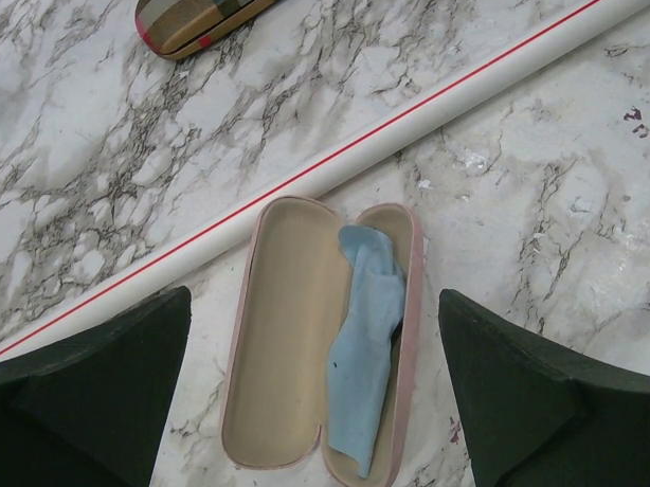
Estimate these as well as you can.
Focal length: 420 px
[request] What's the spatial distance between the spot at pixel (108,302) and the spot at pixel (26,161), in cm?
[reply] 18.4 cm.
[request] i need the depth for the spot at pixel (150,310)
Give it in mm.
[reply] 120 mm.
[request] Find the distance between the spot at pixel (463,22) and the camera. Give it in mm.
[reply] 294 mm.
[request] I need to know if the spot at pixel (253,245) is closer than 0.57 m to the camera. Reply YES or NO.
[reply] YES.
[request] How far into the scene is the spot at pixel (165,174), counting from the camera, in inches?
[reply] 13.0 in.
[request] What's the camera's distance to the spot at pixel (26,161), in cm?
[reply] 37.2 cm.
